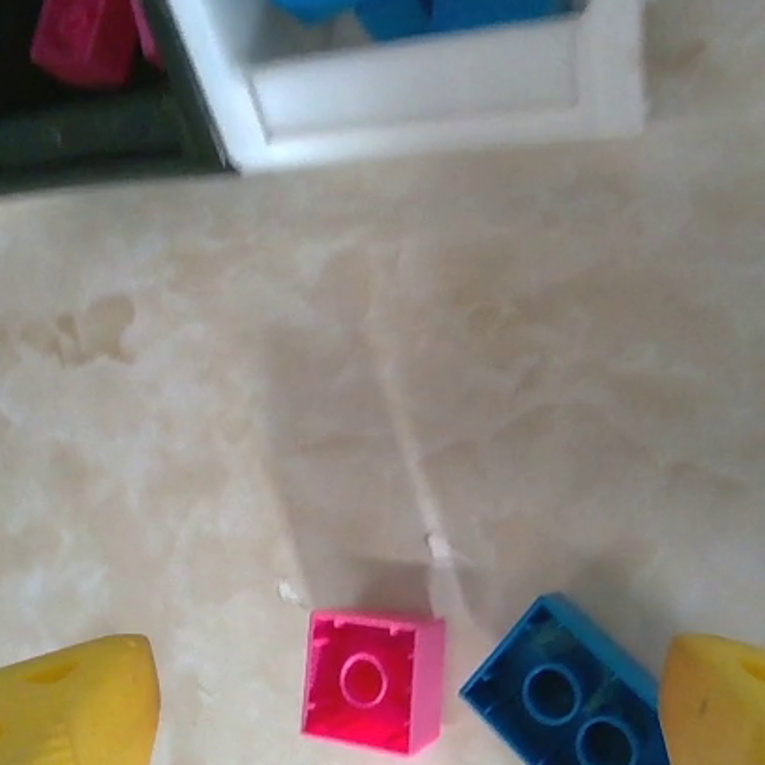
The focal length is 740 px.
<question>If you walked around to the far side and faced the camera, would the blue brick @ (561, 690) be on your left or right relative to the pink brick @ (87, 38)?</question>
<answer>left</answer>
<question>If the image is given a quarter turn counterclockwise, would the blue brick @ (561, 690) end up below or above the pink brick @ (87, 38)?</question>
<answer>above</answer>
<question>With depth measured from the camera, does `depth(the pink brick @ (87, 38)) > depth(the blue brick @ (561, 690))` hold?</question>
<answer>yes</answer>
